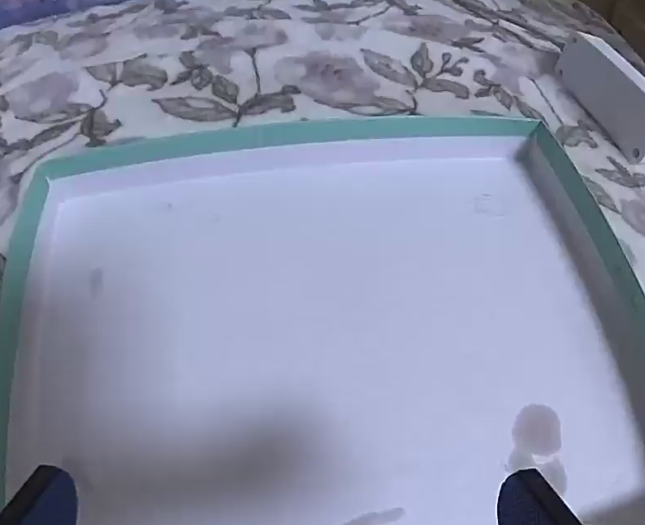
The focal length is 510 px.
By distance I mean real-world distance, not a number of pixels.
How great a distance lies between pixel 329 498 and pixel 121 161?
0.196 metres

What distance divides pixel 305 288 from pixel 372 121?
10.0 cm

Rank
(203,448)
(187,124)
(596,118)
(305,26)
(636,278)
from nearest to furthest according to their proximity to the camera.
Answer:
1. (203,448)
2. (636,278)
3. (187,124)
4. (596,118)
5. (305,26)

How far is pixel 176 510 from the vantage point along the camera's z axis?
0.170 m

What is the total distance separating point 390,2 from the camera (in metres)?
0.426

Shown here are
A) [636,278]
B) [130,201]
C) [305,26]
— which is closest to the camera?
[636,278]

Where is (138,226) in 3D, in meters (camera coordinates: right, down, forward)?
(-0.095, -0.020, 0.251)

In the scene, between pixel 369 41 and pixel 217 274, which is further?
pixel 369 41

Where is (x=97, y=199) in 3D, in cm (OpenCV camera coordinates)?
(-12.3, -3.7, 26.1)

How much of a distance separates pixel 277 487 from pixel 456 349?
98 millimetres

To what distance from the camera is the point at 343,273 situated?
0.783ft

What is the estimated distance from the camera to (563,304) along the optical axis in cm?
23.5

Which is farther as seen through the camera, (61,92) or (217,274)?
(61,92)

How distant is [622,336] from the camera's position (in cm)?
21.9

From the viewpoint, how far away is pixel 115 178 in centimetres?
25.8

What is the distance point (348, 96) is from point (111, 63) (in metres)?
0.185

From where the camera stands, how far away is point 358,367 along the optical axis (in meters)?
0.210

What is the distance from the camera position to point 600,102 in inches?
13.02

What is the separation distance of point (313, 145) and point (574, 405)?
185 mm

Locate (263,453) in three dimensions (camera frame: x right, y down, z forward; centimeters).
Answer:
(-2.3, 7.4, 18.6)

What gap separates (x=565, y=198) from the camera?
0.865ft

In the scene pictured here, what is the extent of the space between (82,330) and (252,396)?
0.283ft
